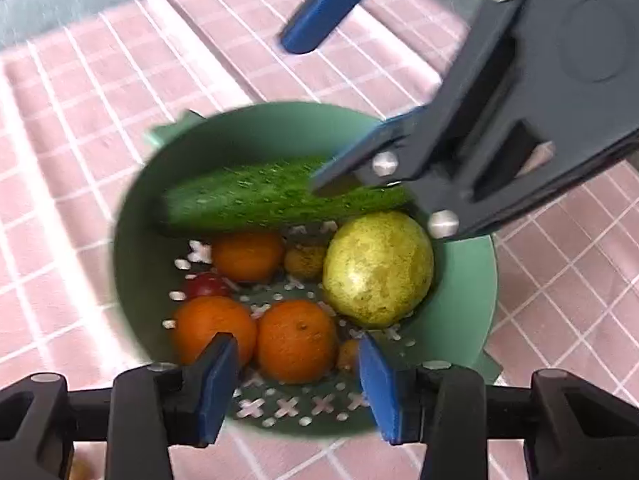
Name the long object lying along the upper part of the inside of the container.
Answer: a green cucumber
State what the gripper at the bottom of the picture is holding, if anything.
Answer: The gripper does not appear to be holding anything; its blue-tipped fingers are apart.
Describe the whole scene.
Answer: A green colander holding a cucumber, several orange fruits, a yellow-green fruit and some smaller round items sits on a pink cloth with white grid lines. Dark gripper parts with blue tips reach in from the bottom of the picture, and another dark mechanical arm with blue parts comes in from the upper right.
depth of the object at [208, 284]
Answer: 0.299 metres
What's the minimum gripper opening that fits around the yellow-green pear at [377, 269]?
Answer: 0.062 metres
